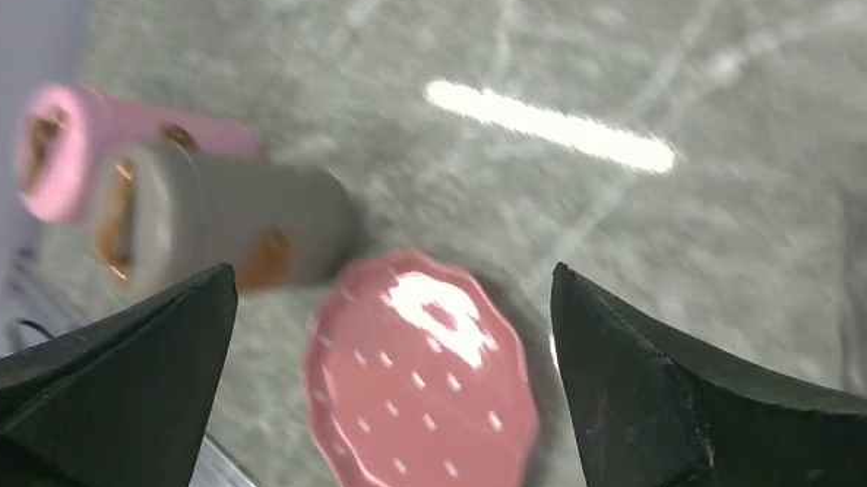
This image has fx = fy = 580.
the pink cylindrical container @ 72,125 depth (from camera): 0.410 metres
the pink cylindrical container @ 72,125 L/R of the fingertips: left
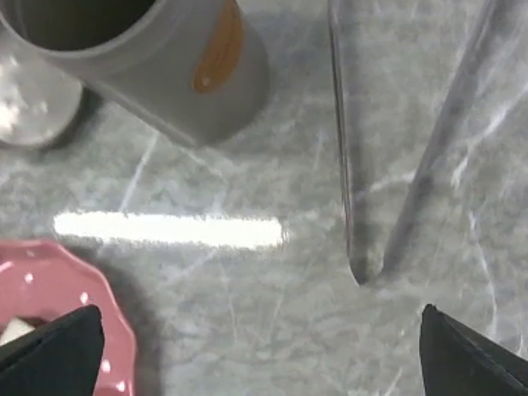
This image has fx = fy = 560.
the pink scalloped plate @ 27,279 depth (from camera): 0.424 metres
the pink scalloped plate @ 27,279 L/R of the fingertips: left
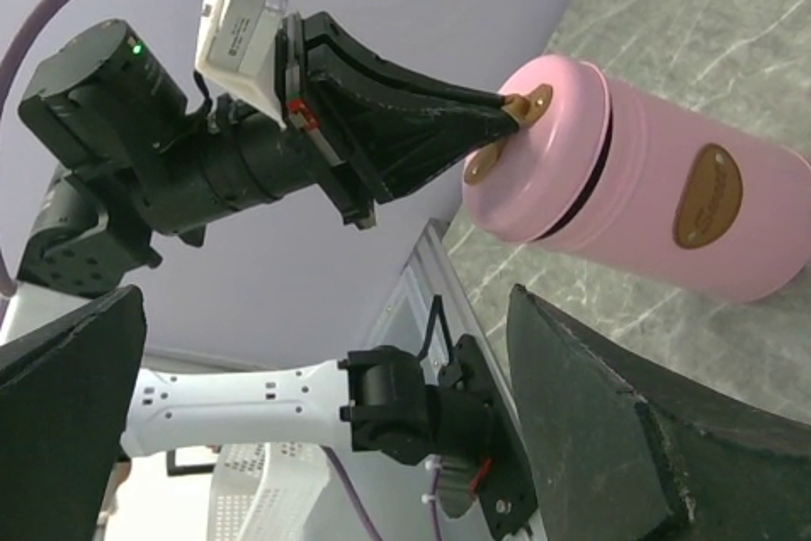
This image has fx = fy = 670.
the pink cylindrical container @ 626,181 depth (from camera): 0.339 metres
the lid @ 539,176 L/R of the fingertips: right
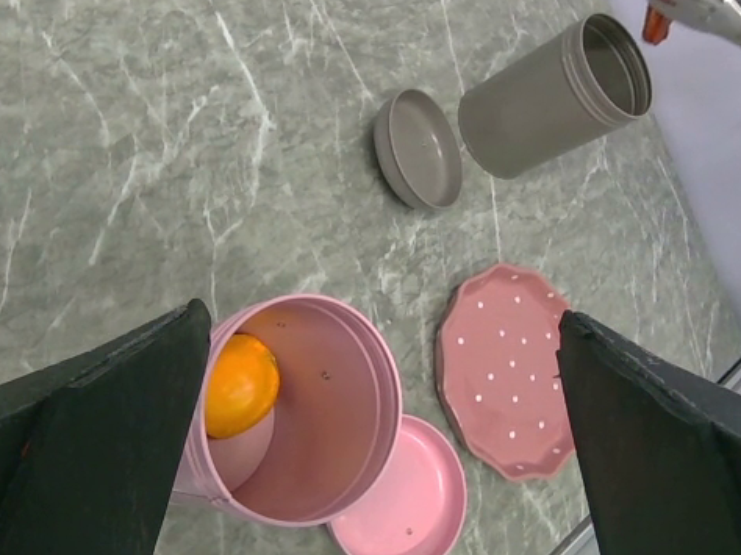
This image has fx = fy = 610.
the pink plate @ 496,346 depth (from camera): 0.566 metres
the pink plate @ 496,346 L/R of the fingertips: right
